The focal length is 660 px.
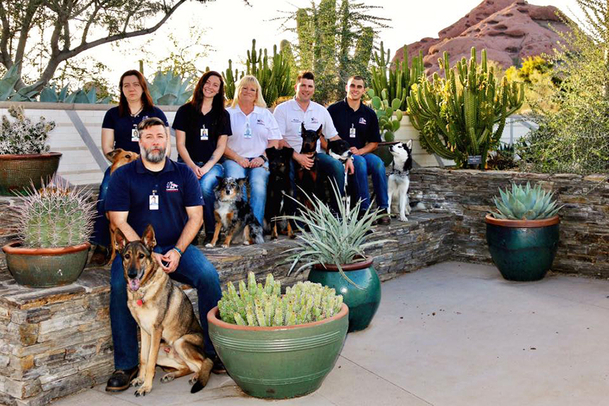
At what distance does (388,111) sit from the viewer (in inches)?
364

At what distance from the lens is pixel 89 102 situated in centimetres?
702

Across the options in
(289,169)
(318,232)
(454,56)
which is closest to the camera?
(318,232)

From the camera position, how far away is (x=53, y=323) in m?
3.90

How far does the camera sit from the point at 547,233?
21.9 feet

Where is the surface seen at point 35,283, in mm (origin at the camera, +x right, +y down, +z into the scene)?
(-1668, 496, 4078)

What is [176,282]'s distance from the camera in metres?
4.68

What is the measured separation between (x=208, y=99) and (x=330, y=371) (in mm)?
2836

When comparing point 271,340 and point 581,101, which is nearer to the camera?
point 271,340

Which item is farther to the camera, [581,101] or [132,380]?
[581,101]

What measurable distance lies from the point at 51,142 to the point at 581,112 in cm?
582

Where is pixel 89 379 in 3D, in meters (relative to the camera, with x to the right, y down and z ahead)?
(-1.35, 1.11, 4.12)

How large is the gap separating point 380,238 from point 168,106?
2.79 metres

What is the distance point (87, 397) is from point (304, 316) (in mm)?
1426

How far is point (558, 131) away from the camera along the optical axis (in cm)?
783

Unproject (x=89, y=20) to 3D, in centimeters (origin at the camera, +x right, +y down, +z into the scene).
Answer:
(-492, -418, 1508)

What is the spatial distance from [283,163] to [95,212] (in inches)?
83.2

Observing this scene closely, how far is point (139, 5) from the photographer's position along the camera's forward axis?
15.1m

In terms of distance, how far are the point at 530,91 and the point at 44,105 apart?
16683 mm

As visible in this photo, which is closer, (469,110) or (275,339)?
(275,339)

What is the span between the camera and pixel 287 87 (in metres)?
13.3

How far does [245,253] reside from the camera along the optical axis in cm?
530

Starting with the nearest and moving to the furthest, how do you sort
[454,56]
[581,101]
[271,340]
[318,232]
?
[271,340] < [318,232] < [581,101] < [454,56]
